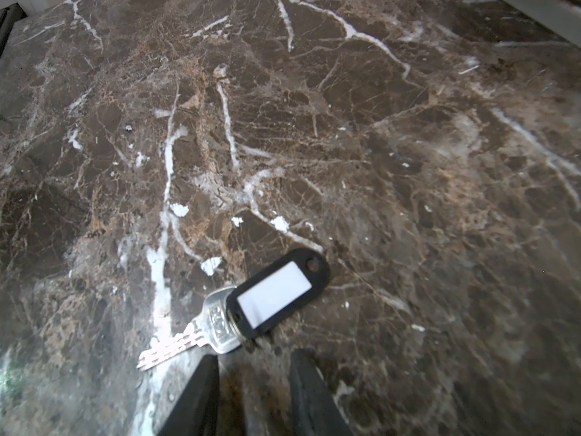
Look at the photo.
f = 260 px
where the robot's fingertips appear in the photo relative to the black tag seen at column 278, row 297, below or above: below
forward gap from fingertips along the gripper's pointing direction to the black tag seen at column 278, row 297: 2.2 cm
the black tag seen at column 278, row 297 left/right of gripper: right
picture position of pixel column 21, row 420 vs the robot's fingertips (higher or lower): lower
